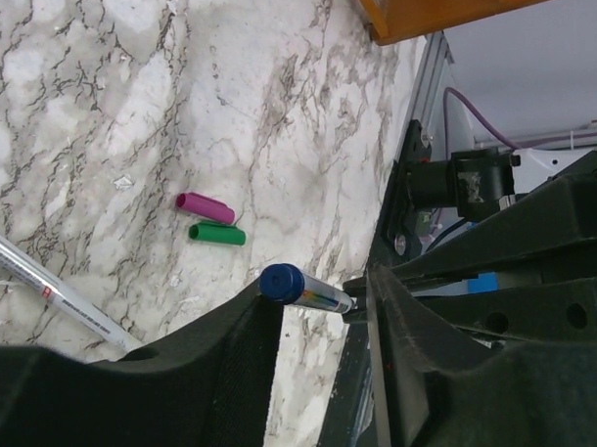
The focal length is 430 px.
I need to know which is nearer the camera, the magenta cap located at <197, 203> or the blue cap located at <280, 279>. The blue cap is nearer the lens.
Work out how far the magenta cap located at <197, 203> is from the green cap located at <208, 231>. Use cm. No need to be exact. 2 cm or so.
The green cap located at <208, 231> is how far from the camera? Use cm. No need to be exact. Estimated at 28 cm.
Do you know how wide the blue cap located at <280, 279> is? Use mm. About 12 mm across.
